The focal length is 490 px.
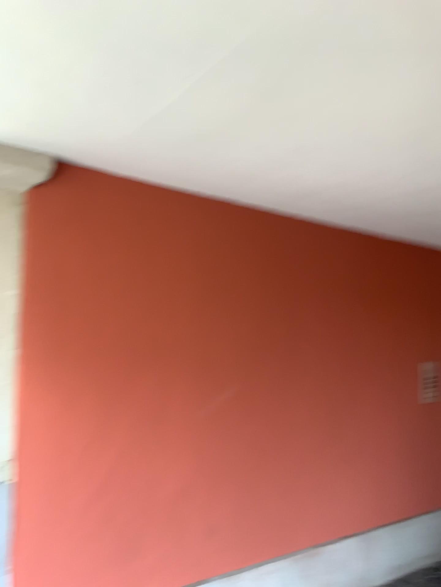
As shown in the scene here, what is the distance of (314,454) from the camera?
269cm

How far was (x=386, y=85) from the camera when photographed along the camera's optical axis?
1.36m

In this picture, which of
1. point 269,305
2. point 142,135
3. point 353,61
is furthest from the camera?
point 269,305

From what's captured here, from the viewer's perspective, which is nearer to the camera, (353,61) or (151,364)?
(353,61)

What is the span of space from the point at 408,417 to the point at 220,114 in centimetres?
244

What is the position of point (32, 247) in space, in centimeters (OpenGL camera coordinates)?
(-74, 17, -192)

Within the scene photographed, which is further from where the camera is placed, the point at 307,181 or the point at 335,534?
the point at 335,534

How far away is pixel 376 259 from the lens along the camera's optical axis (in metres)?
3.07

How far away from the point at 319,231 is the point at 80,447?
1.70 m

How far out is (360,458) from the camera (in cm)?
289

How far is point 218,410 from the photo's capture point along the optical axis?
7.75 ft

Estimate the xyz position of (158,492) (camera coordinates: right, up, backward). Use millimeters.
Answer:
(-276, -883, -2156)

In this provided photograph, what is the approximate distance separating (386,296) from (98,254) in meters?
1.88

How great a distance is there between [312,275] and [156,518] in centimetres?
148

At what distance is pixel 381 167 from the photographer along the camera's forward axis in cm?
197

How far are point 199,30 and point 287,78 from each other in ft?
0.99

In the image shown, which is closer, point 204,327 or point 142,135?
point 142,135

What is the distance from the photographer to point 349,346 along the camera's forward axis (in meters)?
2.90

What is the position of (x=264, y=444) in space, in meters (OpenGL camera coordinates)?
(0.22, -0.78, -2.50)

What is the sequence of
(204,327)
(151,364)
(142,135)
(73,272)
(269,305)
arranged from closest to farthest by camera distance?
(142,135) → (73,272) → (151,364) → (204,327) → (269,305)

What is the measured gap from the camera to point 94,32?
1.15 m

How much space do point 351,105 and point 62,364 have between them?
141 centimetres

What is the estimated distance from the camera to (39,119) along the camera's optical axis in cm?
161
